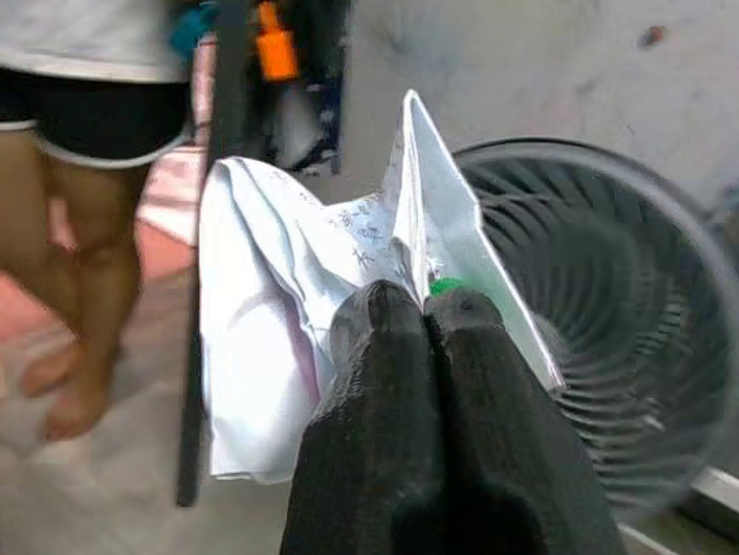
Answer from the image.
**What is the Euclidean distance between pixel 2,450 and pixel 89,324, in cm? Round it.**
about 25 cm

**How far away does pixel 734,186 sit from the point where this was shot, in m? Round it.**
about 0.94 m

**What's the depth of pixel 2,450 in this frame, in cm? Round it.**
about 94 cm

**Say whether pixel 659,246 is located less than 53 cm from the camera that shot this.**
yep

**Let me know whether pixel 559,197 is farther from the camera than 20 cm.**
yep

